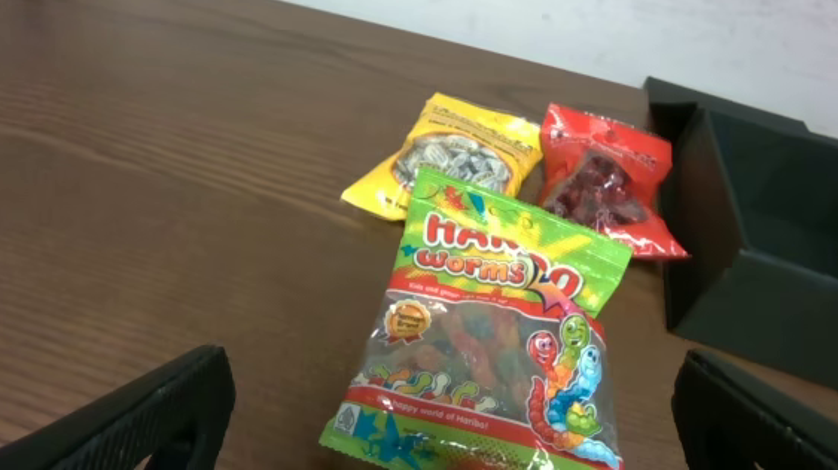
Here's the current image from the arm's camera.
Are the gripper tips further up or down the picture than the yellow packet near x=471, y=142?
down
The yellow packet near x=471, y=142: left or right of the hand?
right
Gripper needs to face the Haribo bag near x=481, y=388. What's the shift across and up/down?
0.6 inches to the right, 4.4 inches down
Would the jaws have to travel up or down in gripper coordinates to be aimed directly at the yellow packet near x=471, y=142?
down
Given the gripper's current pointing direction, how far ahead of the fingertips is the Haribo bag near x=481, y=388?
about 4.0 inches
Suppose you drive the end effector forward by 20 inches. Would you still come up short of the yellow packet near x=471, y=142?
no
